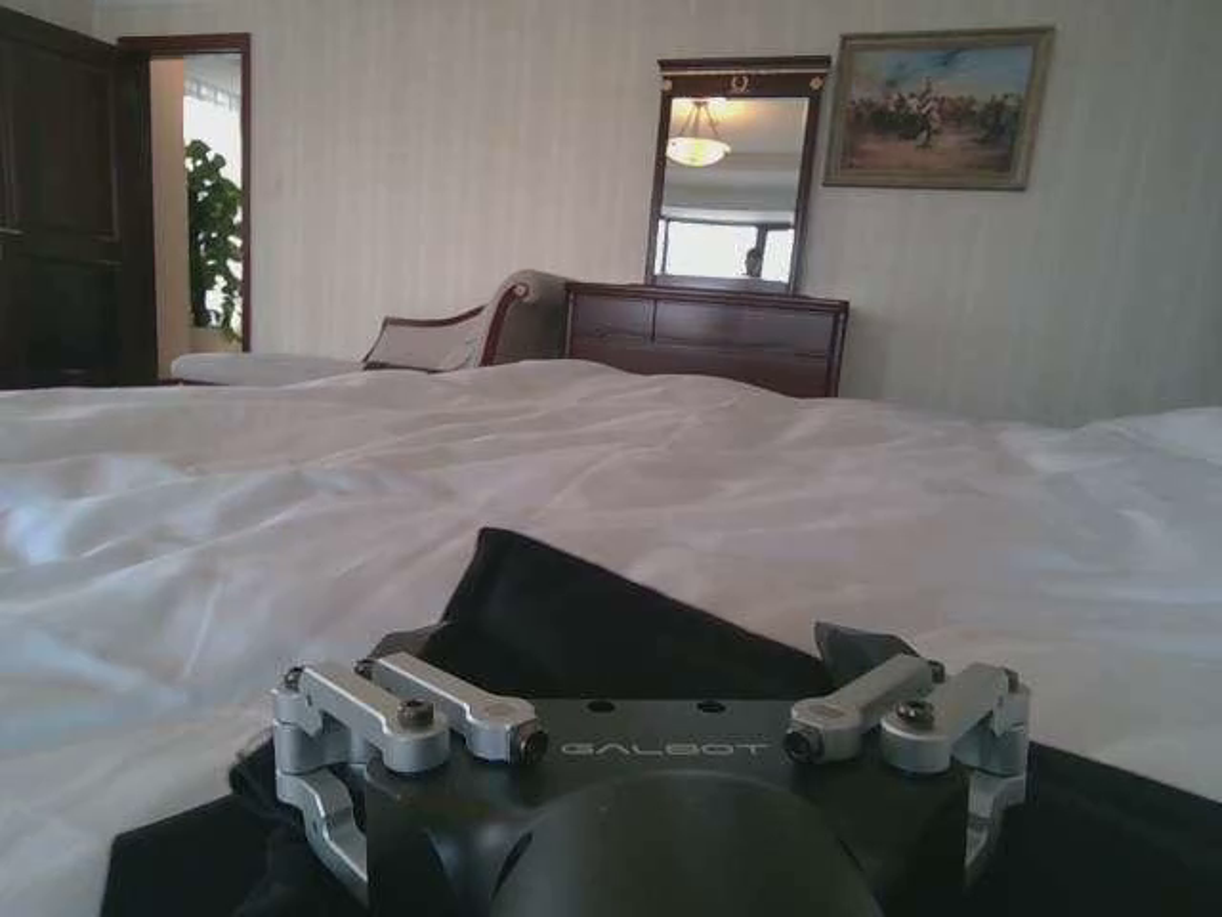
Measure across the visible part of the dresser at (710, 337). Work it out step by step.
Actual span: about 113.2 cm
Edges: (567, 322), (843, 351)
Apparent span = sqrt((843 - 567)^2 + (351 - 322)^2) = 278 px
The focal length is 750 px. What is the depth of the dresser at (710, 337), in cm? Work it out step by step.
Distance from the camera = focal length * actual span / apparent span = 750 * 113.2 / 278 = 305.4 cm
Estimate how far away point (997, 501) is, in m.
0.557
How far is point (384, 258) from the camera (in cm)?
394.8
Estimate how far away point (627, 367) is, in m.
3.140
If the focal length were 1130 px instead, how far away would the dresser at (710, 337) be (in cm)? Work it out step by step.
Distance from the camera = focal length * actual span / apparent span = 1130 * 113.2 / 278 = 460.1 cm
